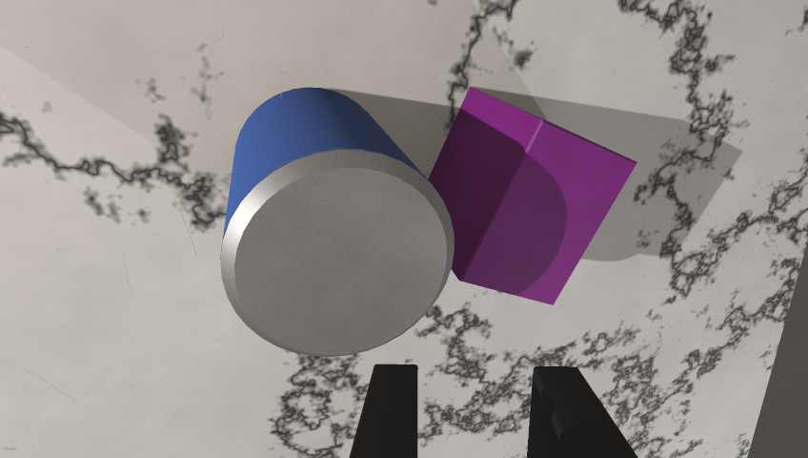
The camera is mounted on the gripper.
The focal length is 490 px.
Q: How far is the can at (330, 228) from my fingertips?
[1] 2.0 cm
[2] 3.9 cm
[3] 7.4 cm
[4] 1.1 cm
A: 3
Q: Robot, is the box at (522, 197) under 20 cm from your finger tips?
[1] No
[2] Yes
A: 2
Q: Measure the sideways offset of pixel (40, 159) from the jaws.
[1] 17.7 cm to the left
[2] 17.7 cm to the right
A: 1
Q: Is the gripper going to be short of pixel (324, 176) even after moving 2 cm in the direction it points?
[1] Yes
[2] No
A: 1
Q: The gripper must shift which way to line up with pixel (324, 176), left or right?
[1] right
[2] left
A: 2
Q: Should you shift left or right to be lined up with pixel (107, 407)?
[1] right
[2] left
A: 2
